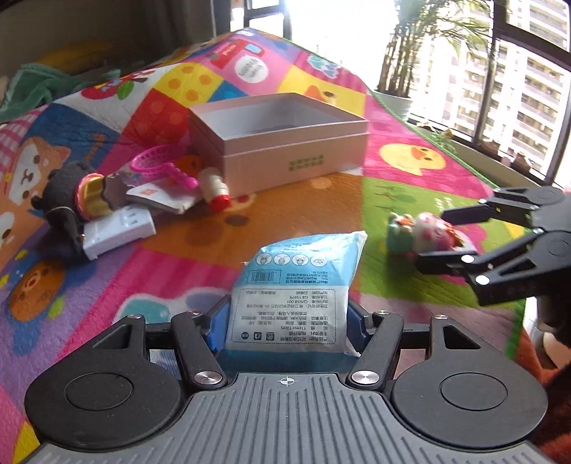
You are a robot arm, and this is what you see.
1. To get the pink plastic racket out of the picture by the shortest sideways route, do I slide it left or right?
Left
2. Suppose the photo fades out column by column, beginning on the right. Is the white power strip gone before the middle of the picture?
No
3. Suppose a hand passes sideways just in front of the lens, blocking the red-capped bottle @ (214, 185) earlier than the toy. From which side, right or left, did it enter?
Left
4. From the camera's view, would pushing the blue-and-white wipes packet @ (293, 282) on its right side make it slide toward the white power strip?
Yes
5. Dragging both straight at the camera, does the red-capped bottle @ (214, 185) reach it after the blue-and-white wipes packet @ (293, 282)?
Yes
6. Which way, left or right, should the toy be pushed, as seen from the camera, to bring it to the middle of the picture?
Left
